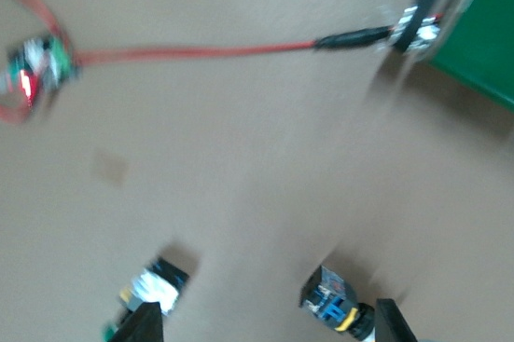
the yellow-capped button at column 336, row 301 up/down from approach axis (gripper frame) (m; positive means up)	-0.05
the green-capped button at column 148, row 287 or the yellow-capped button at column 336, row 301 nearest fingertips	yellow-capped button
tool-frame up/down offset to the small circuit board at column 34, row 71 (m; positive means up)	0.13
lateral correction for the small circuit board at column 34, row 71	left
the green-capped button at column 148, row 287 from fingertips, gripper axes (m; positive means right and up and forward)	(-0.11, -0.04, 0.13)
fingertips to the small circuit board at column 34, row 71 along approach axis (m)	0.13
